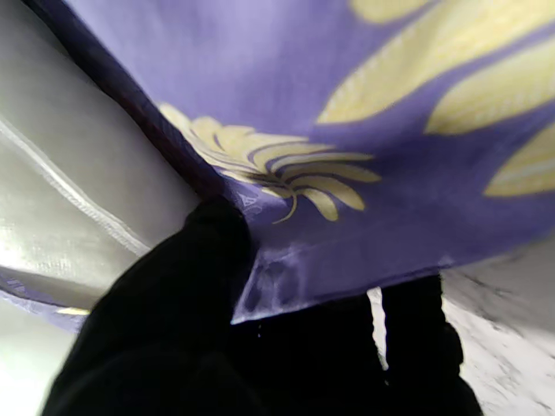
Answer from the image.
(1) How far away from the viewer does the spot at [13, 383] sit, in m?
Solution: 0.553
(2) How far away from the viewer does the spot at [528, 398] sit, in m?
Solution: 0.162
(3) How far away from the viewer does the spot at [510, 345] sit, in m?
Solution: 0.122
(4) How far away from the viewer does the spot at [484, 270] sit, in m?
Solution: 0.091
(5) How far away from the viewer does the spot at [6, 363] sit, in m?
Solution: 0.569
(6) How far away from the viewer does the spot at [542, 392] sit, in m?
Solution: 0.142
